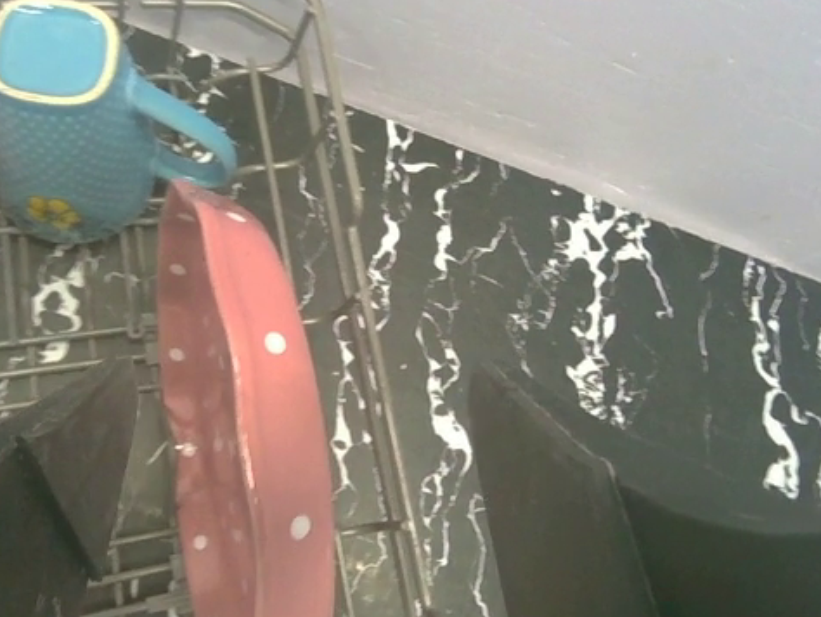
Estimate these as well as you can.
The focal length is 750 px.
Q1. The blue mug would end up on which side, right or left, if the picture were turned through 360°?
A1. Left.

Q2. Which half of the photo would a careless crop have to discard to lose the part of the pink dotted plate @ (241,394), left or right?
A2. Left.

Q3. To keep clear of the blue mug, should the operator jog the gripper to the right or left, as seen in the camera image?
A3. Right.

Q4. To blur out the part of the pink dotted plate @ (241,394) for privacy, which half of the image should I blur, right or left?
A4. Left.

